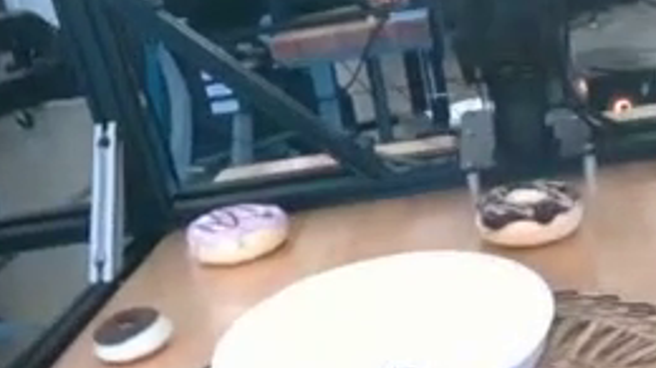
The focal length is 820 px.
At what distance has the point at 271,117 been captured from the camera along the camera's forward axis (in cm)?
81.9

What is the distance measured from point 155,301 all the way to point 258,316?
0.172 meters

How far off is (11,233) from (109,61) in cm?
18.2

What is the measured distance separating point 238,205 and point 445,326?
34.7 cm

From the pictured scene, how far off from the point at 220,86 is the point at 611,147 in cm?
37.4

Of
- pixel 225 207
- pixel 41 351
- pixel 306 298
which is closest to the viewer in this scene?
pixel 306 298

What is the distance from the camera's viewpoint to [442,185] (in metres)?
0.774

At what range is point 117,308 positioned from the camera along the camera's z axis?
66.7 cm

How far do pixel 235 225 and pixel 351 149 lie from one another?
147mm

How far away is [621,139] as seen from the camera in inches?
28.66

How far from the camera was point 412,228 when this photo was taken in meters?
0.692

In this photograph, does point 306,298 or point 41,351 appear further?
point 41,351

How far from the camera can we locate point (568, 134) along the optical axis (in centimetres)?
72.0

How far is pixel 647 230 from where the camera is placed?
0.576 meters

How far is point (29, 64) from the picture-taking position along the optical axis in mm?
909

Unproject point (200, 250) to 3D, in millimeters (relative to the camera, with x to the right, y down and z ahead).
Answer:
(-102, 57, 715)

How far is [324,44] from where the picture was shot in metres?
2.046

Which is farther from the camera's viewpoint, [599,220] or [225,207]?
[225,207]

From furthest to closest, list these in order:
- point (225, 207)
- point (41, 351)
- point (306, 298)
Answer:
point (225, 207) > point (41, 351) > point (306, 298)

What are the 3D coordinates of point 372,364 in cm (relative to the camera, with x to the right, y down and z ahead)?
(2.5, 10.2, 46.1)

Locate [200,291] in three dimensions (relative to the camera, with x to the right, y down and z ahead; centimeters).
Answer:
(-9.6, 8.4, 66.3)

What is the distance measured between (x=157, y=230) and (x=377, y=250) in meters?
0.254
